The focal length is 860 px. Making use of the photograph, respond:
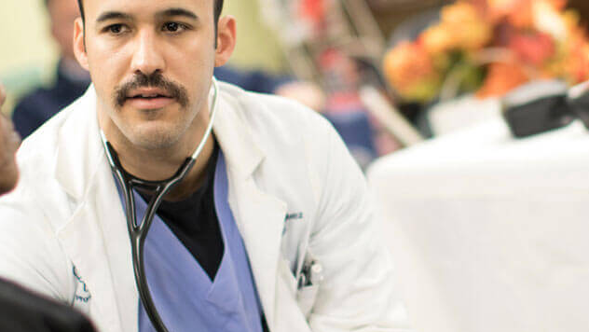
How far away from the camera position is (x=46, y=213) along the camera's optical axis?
1.20 m

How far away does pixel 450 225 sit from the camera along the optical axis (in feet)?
5.51

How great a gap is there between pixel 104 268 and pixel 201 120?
0.27 metres

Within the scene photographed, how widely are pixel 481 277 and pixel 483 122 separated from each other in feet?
1.49

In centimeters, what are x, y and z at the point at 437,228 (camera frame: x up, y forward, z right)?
(-12, 171, 29)

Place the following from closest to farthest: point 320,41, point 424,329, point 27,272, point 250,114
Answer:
point 27,272, point 250,114, point 424,329, point 320,41

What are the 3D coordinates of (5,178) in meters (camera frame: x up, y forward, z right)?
(-0.01, 0.78, -0.26)

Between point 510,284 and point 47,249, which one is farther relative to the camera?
point 510,284

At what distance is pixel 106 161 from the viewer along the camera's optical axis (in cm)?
124

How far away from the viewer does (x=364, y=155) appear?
2.96 m

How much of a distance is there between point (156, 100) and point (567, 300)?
819 mm

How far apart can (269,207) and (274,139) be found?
0.13 metres

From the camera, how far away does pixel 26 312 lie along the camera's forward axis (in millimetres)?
634

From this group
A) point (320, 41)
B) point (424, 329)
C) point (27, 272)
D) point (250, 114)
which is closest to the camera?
point (27, 272)

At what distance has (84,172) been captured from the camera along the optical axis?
1.23 m

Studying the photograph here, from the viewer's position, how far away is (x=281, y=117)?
4.52ft

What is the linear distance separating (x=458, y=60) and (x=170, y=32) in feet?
3.41

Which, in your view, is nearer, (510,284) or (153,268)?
(153,268)

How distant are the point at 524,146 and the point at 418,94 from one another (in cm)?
61

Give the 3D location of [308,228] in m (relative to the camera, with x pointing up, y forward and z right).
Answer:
(-0.10, 1.32, 0.02)

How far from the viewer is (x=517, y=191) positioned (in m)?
1.53

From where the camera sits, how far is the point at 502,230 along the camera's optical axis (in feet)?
5.20

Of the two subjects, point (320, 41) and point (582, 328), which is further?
point (320, 41)
